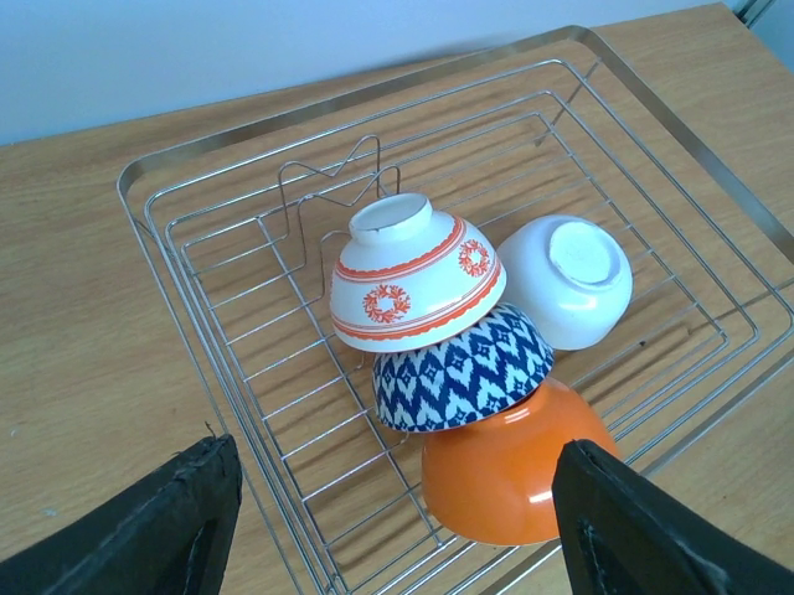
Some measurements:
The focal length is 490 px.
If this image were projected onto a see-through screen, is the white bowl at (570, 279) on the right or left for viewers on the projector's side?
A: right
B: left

A

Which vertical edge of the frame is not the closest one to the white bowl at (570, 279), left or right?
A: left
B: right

A

